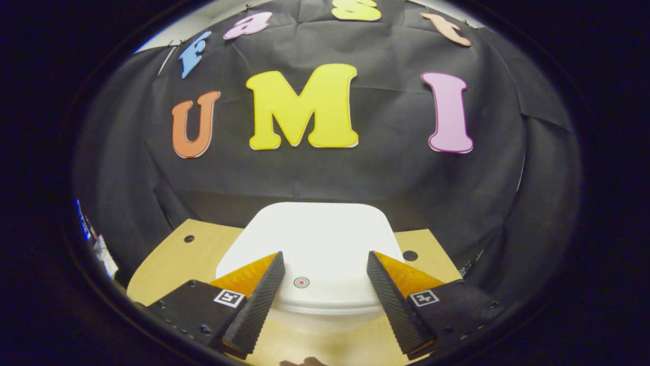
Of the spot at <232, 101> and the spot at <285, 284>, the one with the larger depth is the spot at <232, 101>.
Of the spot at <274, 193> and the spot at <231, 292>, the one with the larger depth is the spot at <274, 193>.
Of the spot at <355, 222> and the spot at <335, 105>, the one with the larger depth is the spot at <335, 105>.
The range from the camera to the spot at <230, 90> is 0.446m.
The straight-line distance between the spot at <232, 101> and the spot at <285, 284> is 0.617m.
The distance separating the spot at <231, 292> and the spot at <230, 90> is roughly 0.651m.
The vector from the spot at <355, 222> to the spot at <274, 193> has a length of 0.383m.
